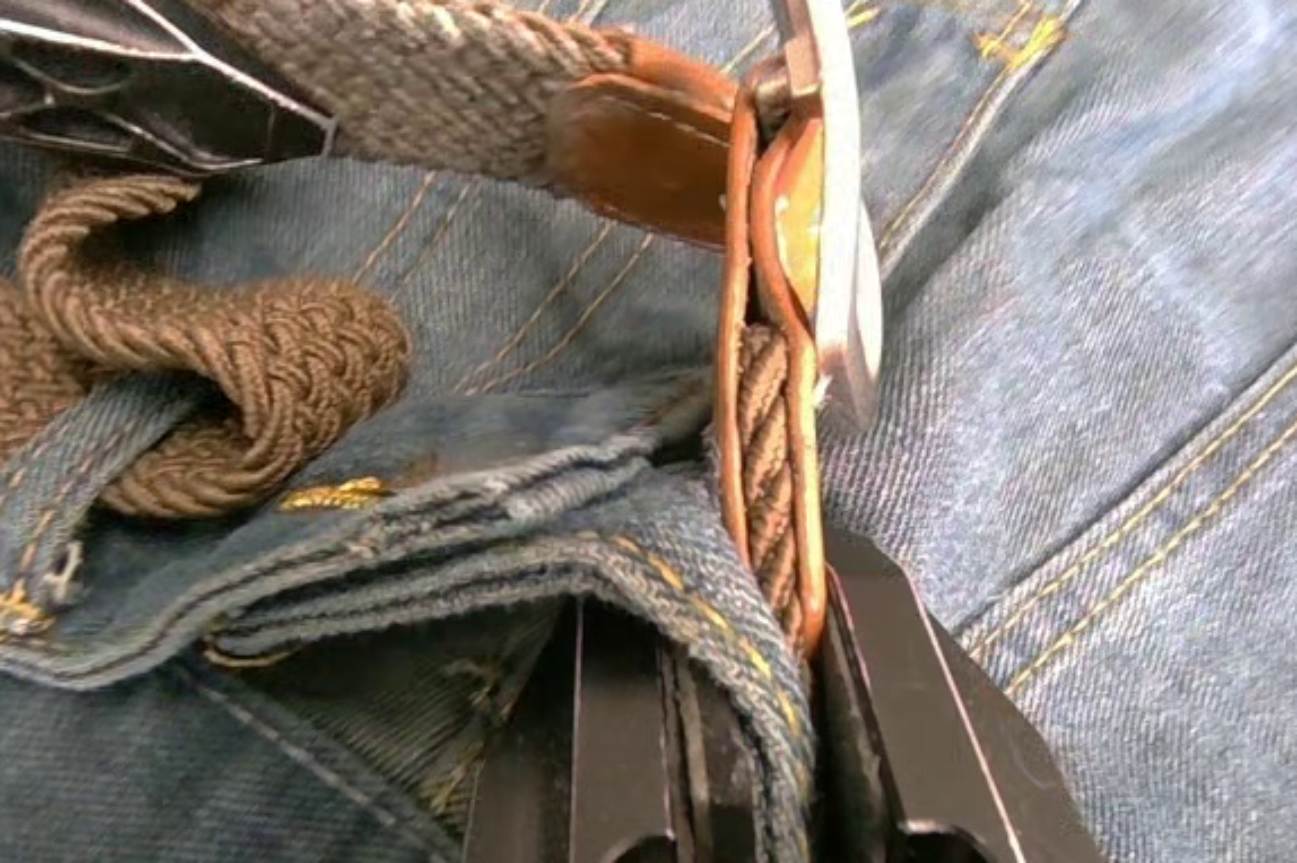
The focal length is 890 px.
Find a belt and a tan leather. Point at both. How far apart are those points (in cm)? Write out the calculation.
Belt: at (181, 71), depth ≈ 10.1 cm
Tan leather: at (640, 136), depth ≈ 10.3 cm
Difference in the image plane ≈ 5.3 cm
Depth difference = 10.3 − 10.1 = 0.2 cm
Distance = √(difference in the image plane² + depth difference²) = √(5.3² + 0.2²) = 5.3 cm
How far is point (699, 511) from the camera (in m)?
0.070
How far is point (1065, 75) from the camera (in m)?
0.153
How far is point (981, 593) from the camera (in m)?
0.111
